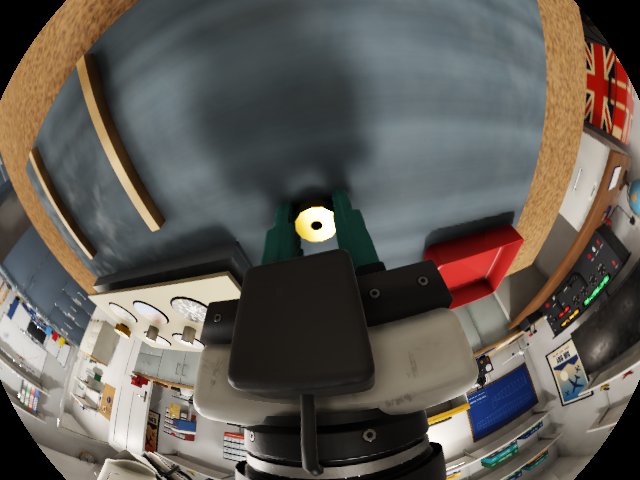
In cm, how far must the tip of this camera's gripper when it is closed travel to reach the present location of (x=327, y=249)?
4.2

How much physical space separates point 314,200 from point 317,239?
29mm

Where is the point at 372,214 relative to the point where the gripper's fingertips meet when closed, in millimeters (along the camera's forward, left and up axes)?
(6, -45, -1)

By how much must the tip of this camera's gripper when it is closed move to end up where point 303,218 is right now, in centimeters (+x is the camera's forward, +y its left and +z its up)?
(-1.5, 0.7, -0.7)

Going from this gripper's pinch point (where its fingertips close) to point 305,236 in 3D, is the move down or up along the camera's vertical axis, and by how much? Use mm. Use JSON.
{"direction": "down", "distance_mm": 19}

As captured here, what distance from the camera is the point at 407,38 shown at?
7.7 centimetres

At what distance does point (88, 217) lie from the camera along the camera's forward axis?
132 mm

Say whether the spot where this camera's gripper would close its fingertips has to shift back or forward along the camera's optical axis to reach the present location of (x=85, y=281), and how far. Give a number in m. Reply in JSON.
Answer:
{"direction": "forward", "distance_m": 0.061}

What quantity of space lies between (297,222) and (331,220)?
0.077ft

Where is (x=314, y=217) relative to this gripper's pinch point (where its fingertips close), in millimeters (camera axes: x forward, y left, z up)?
(-15, 0, -6)

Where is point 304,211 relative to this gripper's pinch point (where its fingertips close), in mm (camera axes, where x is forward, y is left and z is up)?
(-19, 6, -2)

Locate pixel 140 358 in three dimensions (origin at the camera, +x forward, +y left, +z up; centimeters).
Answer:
(137.7, 188.0, -124.1)

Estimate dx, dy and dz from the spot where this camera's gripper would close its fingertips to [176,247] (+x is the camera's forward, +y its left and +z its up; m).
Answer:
(0.014, 0.135, -0.029)

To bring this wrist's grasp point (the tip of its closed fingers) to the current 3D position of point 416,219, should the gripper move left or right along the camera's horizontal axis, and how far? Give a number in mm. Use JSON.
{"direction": "right", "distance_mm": 87}

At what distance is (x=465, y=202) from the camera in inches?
6.25

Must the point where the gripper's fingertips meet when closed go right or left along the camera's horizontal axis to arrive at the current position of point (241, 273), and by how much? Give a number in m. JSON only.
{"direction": "left", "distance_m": 0.063}

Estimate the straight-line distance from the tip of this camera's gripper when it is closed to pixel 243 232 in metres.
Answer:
0.06

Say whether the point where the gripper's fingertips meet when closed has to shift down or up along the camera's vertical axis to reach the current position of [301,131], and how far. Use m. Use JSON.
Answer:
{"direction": "up", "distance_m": 0.046}

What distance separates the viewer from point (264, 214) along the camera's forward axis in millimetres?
156

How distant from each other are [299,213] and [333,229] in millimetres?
27
